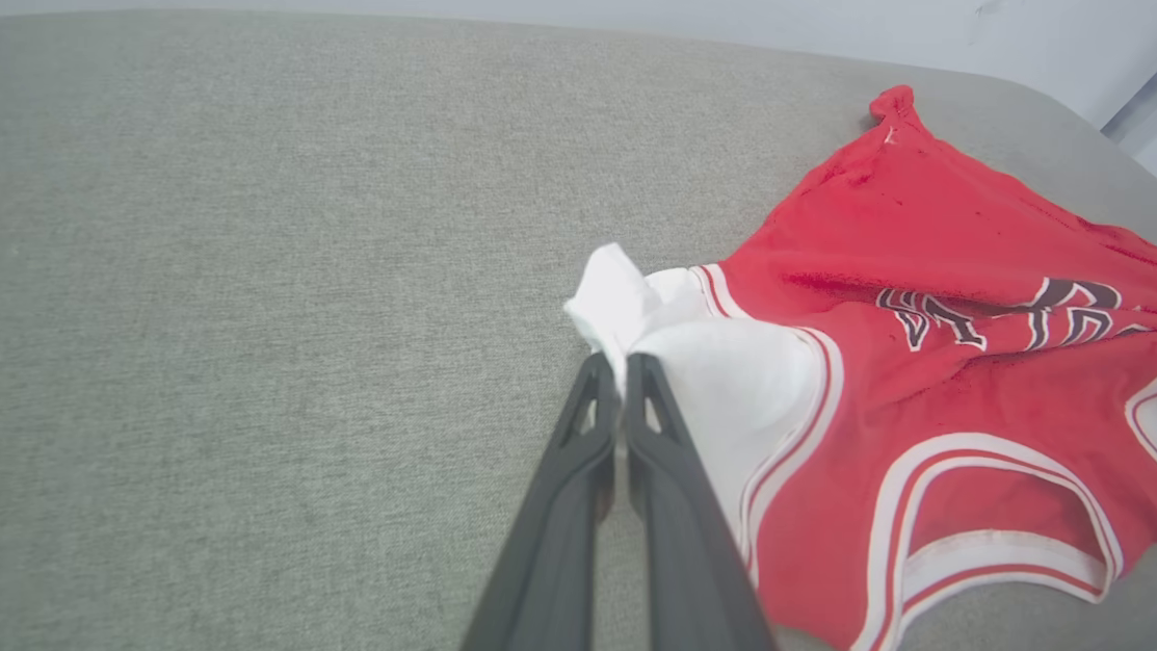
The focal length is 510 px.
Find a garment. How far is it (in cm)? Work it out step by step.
Position in the image: (963, 370)
Opposite edges: (834, 155), (1114, 579)
Span in the image = √((1114 - 834)² + (579 - 155)²) = 508 px
Physical span ≈ 26.7 cm
Distance = focal length × physical span / span in the image = 510 × 26.7 / 508 = 26.8 cm
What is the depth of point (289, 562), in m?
0.157
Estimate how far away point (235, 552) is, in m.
0.154
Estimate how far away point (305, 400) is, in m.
0.181
